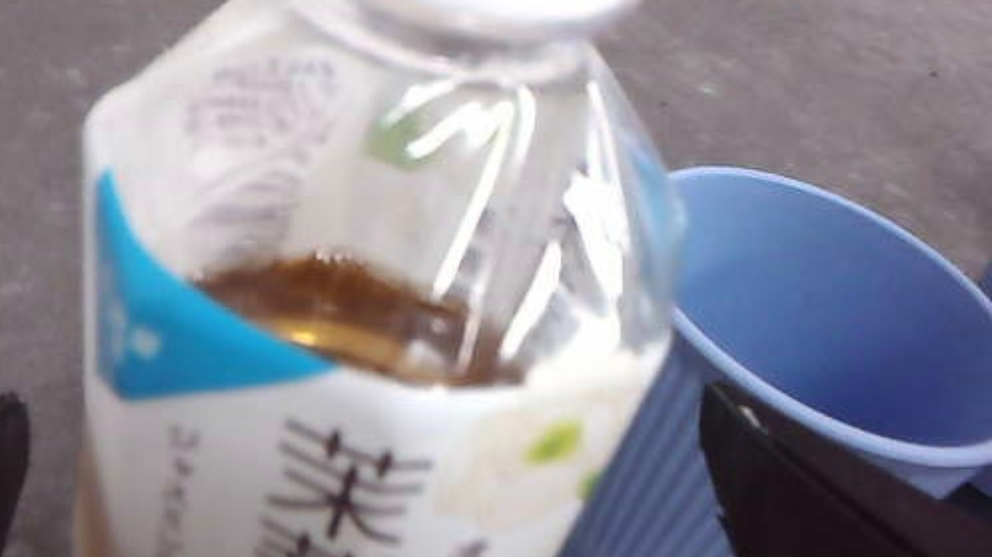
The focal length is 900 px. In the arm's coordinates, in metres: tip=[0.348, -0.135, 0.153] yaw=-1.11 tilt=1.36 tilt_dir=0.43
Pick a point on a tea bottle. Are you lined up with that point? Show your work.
Tea bottle: at (376, 316)
Going straight down, the gripper lands at: (375, 415)
Offset right in the image ≈ -0.005 m
Offset up in the image ≈ -0.020 m, ignoring height (the point only appears above the landing spot because of the viewpoint)
Image right, in the arm's axes = (cos(yaw), sin(yaw)) = (cos(-1.11), sin(-1.11)) = (0.445, -0.896)
Image up, in the arm's axes = (-sin(yaw), cos(yaw)) = (0.896, 0.445)
Move = offset right × image right + offset up × image up = -0.005 × (0.445, -0.896) + (-0.020) × (0.896, 0.445) = (-0.020, -0.004) m
Goal = tip + move = (0.348, -0.135) + (-0.020, -0.004) = (0.328, -0.139) m
Distance to move = √((-0.020)² + (-0.004)²) = 0.02040 m
Lined up (within 0.02 m)? 0.02040 ≥ 0.02, so no
